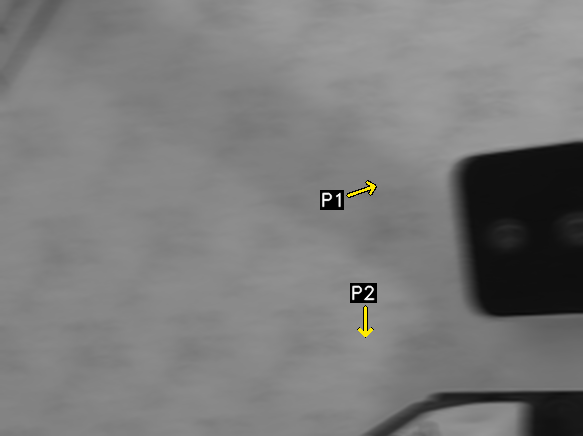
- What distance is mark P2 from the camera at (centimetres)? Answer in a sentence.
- The depth of mark P2 is 67.4 centimeters.
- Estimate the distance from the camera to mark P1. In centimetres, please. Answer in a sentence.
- From the look of it, mark P1 is 65.4 centimeters from the camera.
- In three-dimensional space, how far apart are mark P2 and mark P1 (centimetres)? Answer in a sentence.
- The distance of mark P2 from mark P1 is about 12.6 centimeters.
